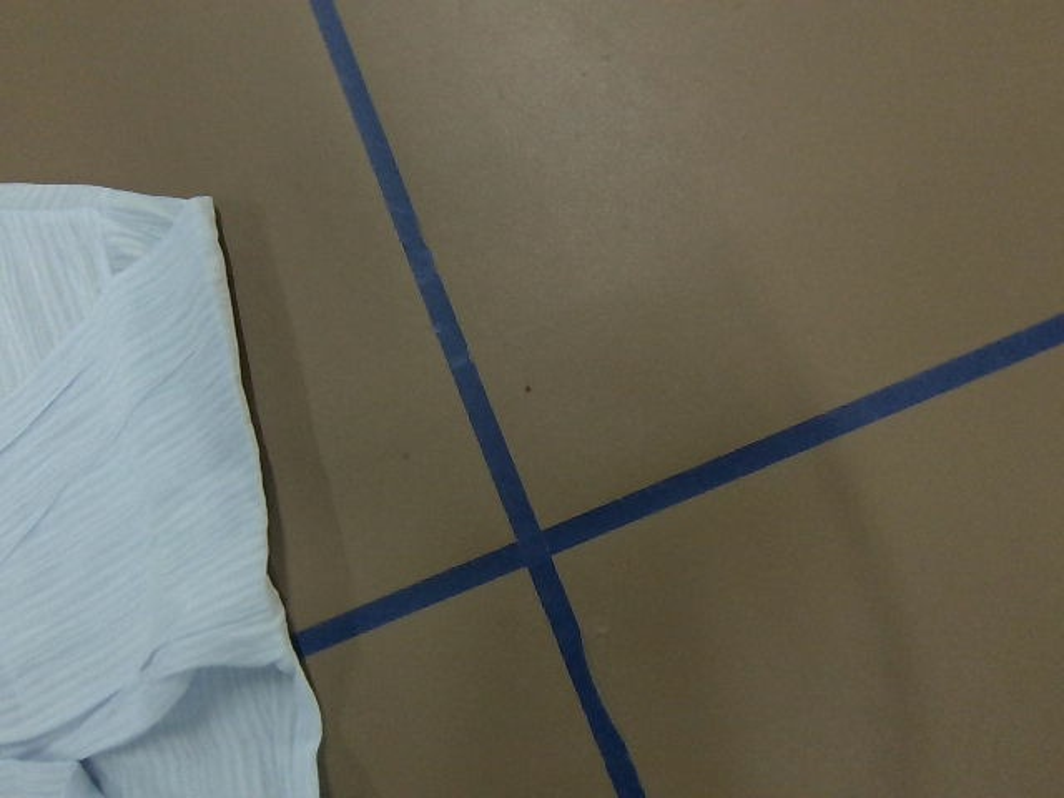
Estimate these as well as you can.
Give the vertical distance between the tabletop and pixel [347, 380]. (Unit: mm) Roughly 0 millimeters.
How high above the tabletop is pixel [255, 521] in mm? Roughly 16 millimeters.
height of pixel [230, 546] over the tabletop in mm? Roughly 17 millimeters.
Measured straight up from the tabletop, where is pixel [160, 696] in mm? Roughly 25 millimeters.
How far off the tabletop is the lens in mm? Roughly 291 millimeters.
